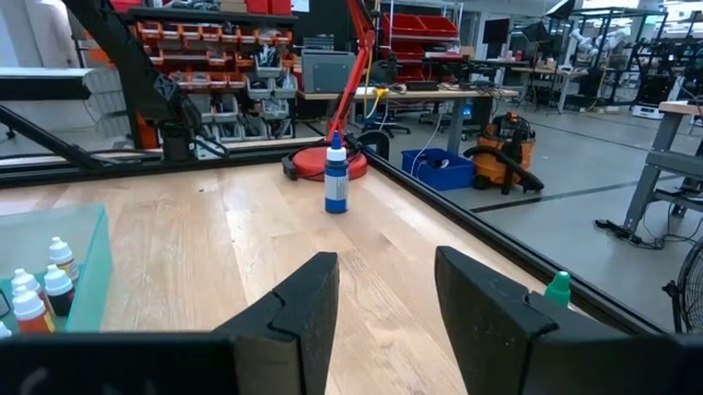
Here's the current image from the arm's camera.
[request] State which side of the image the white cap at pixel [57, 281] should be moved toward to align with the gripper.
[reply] Right.
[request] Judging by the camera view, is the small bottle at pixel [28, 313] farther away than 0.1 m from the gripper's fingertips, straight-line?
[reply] Yes.
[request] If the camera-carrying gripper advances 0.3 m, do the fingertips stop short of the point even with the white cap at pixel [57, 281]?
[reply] No.
